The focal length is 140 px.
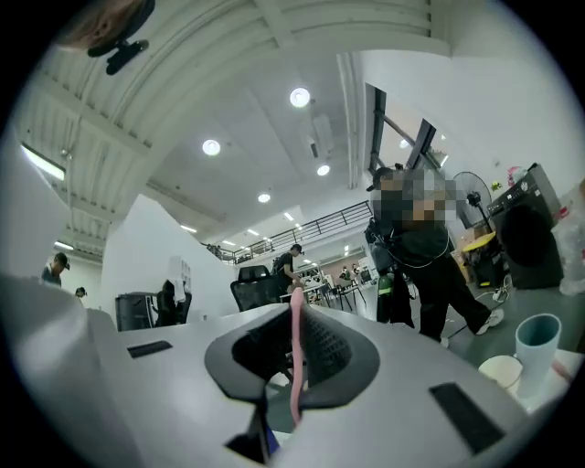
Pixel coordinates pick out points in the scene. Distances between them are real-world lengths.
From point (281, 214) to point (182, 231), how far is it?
16.071 feet

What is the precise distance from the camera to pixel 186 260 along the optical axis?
3.213m

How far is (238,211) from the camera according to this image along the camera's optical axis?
7.522 m

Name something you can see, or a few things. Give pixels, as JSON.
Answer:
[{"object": "pink toothbrush", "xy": [294, 352]}]

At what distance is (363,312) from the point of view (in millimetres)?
2425

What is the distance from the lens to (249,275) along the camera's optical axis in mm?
1468

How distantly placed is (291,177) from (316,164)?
1.383m

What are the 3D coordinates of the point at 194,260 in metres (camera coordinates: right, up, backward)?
(-3.049, -0.704, -3.504)

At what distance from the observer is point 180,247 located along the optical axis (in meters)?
3.144

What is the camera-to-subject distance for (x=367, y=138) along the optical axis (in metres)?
3.845

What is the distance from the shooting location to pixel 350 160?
4949mm

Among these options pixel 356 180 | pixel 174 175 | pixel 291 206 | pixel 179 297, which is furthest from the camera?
pixel 291 206

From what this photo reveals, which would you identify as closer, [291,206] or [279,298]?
[279,298]

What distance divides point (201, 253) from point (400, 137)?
6.757 m

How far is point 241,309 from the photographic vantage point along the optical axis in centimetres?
121.6

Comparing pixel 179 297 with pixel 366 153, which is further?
pixel 366 153

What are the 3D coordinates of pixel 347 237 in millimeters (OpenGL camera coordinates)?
(2305, -3, -6148)

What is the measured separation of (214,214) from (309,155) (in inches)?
232.83
